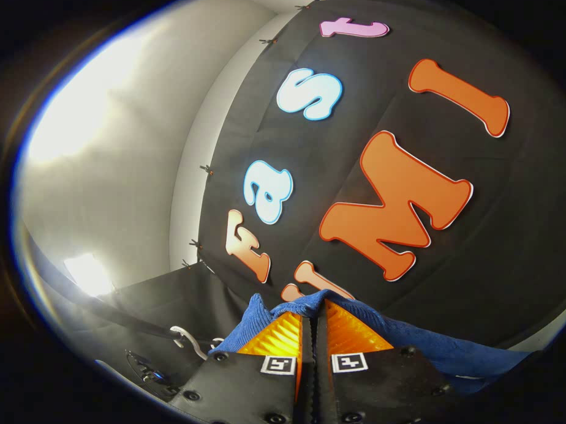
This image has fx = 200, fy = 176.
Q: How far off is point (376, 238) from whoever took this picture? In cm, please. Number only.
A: 49.2
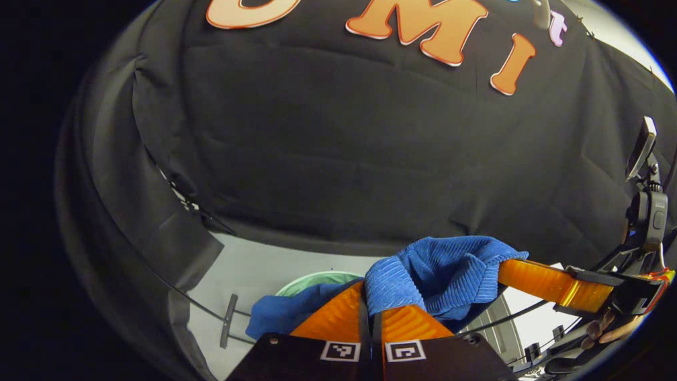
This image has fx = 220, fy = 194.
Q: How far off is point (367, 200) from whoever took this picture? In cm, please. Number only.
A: 78.4
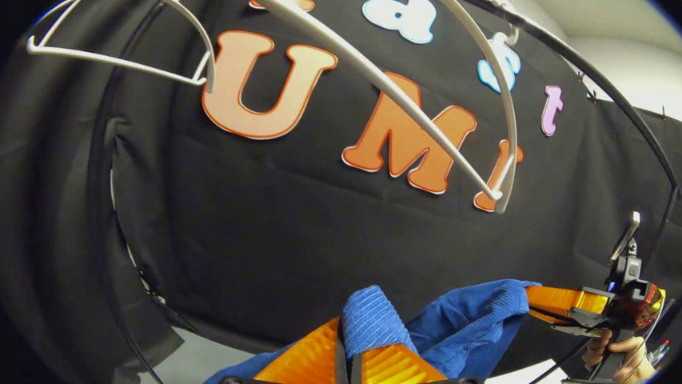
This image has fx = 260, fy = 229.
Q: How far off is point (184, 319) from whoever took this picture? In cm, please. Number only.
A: 75.3
